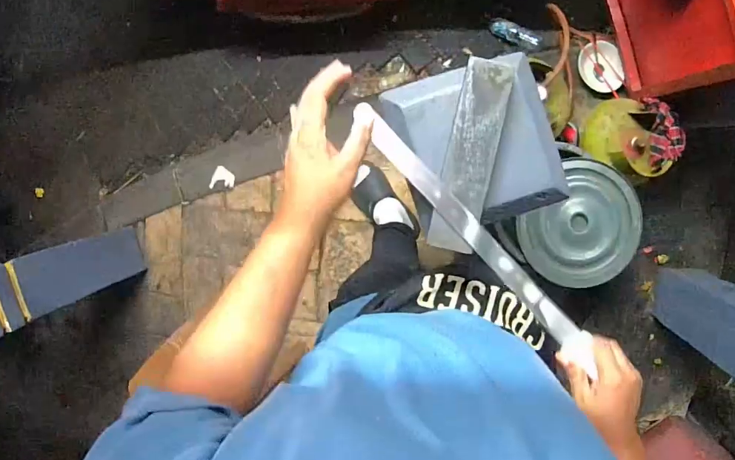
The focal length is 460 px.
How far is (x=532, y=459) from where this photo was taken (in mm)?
263

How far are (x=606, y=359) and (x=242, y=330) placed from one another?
0.397m

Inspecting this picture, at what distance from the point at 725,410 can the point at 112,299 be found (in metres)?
2.594

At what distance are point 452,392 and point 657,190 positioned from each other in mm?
1289

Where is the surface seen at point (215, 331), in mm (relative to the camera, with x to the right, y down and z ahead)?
(-154, 102, 436)

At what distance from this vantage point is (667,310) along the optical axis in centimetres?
121.4

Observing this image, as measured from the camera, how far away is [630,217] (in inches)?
37.82

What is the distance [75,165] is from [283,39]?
1214 mm

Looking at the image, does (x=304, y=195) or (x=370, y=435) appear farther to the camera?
(x=304, y=195)

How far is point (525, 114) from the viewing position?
0.453 m

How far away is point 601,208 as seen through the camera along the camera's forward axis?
99.0 cm

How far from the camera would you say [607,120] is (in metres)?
1.074

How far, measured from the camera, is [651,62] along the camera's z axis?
3.073 ft

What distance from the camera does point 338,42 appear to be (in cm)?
155.0

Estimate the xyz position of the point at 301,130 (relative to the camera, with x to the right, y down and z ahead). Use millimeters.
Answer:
(-65, -96, 436)

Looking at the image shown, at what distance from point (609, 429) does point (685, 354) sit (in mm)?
1414

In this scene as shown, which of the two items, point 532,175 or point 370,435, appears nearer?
point 370,435

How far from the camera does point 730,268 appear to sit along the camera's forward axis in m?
1.379

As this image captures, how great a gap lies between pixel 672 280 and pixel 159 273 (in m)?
1.753

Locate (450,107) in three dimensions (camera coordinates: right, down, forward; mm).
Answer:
(85, -128, 462)
